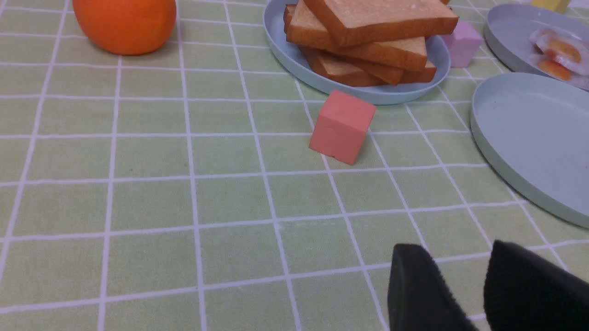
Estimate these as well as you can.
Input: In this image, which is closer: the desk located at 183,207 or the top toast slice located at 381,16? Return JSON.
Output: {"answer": "desk"}
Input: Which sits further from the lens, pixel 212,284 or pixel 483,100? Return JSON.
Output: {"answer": "pixel 483,100"}
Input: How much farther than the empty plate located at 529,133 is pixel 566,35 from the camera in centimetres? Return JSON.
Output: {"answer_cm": 16.6}
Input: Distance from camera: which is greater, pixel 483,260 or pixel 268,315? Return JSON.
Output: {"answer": "pixel 483,260"}
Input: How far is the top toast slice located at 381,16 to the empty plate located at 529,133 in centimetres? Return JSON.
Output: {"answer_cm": 17.3}
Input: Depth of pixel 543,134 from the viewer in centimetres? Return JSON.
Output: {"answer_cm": 37.8}
